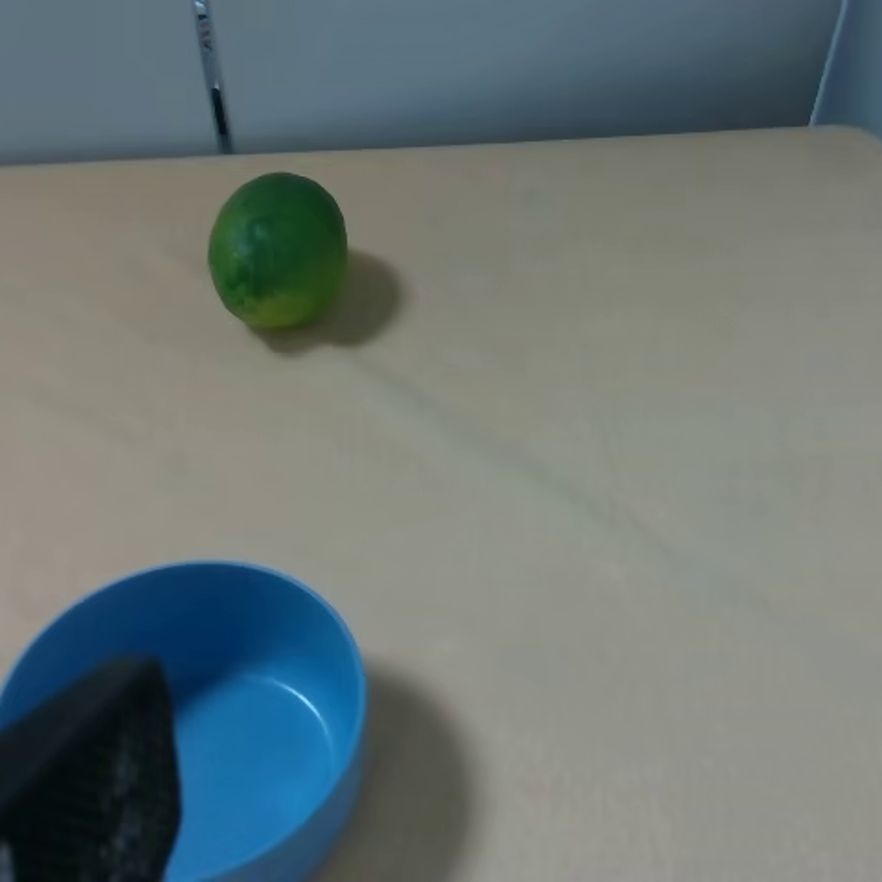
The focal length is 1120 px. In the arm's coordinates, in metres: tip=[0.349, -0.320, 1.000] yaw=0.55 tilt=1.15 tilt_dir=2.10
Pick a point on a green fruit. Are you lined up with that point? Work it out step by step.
Green fruit: at (278, 250)
Going straight down, the gripper lands: below the image
Error right in the image ≈ -0.115 m
Error up in the image ≈ 0.356 m
Image right, in the arm's axes = (cos(yaw), sin(yaw)) = (cos(0.55), sin(0.55)) = (0.853, 0.523)
Image up, in the arm's axes = (-sin(yaw), cos(yaw)) = (-0.523, 0.853)
Move = error right * image right + error up * image up = -0.115 * (0.853, 0.523) + 0.356 * (-0.523, 0.853) = (-0.284, 0.244) m
Goal = tip + move = (0.349, -0.320) + (-0.284, 0.244) = (0.065, -0.076) m
Length of the move = sqrt((-0.284)^2 + 0.244^2) = 0.374 m
Lined up (within 0.02 m)? 0.374 >= 0.02, so no
